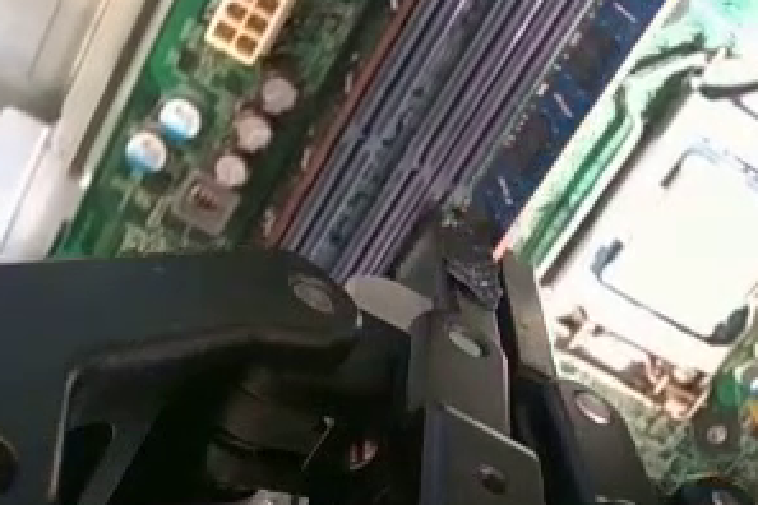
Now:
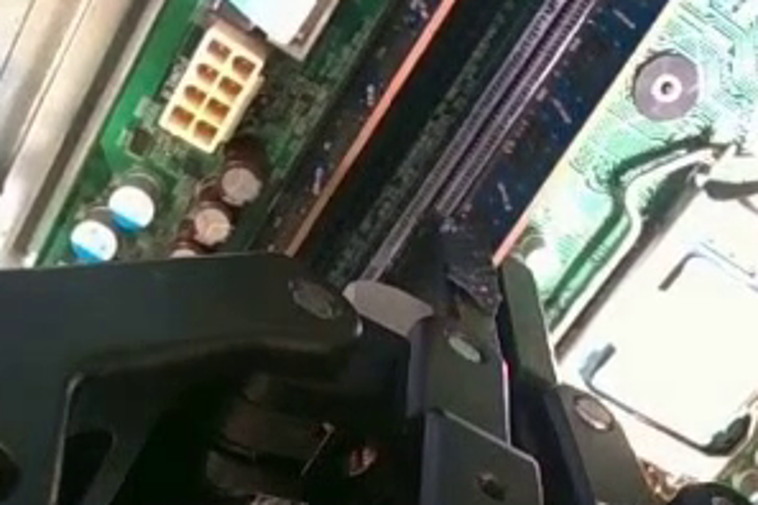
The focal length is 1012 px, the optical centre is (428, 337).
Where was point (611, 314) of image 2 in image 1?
[617, 212]
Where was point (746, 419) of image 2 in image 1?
[744, 310]
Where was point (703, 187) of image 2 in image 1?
[697, 89]
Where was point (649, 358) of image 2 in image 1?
[654, 252]
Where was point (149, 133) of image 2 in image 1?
[194, 53]
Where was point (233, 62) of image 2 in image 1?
out of view
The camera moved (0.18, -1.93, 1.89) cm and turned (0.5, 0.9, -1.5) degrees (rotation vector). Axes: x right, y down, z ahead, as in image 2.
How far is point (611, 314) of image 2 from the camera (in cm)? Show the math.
In image 1: (617, 212)
Lens distortion: small
Without the rotation = (617, 212) rotated by (-0.5, -0.9, 1.5) degrees = (603, 226)
Shift in y = 226 - 314 = -88 px
Pixels from centre = 226 - 337 = -111 px
Depth = (focal length * move down - pixels from centre * move ahead) / shift = (1012 * (-1.93) - (-111) * 1.89) / (-88) = (-1953.16 - (-209.79)) / (-88) = -1743.37 / (-88) = 19.8 cm
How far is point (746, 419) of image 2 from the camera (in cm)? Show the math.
In image 1: (744, 310)
Lens distortion: small
Without the rotation = (744, 310) rotated by (-0.5, -0.9, 1.5) degrees = (727, 327)
Shift in y = 327 - 419 = -92 px
Pixels from centre = 327 - 337 = -10 px
Depth = (focal length * move down - pixels from centre * move ahead) / shift = (1012 * (-1.93) - (-10) * 1.89) / (-92) = (-1953.16 - (-18.9)) / (-92) = -1934.26 / (-92) = 21.0 cm
